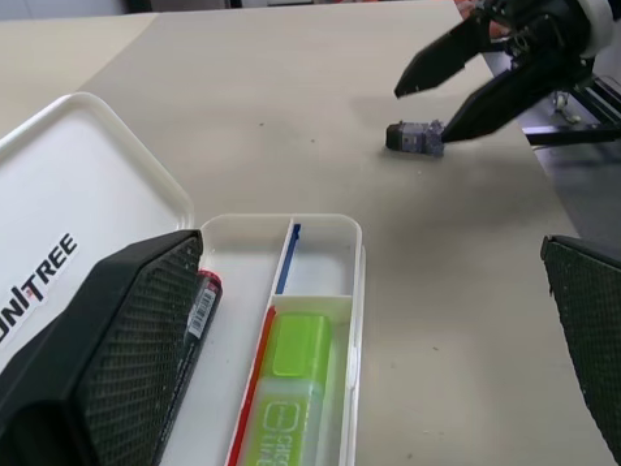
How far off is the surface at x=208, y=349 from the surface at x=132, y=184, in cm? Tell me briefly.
Measured point to point, the surface at x=132, y=184 and the surface at x=208, y=349 are 9.3 centimetres apart.

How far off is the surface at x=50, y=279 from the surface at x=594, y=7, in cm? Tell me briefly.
Measured point to point, the surface at x=594, y=7 and the surface at x=50, y=279 are 28.3 centimetres apart.

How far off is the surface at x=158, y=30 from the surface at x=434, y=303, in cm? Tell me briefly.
Measured point to point, the surface at x=434, y=303 and the surface at x=158, y=30 are 58.5 centimetres apart.

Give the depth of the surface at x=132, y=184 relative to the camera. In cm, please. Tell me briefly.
The surface at x=132, y=184 has a depth from the camera of 26.2 centimetres.

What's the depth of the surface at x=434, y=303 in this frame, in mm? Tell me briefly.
Seen from the camera, the surface at x=434, y=303 lies at a depth of 246 millimetres.

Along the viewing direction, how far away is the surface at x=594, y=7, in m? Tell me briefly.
The depth of the surface at x=594, y=7 is 0.247 metres.

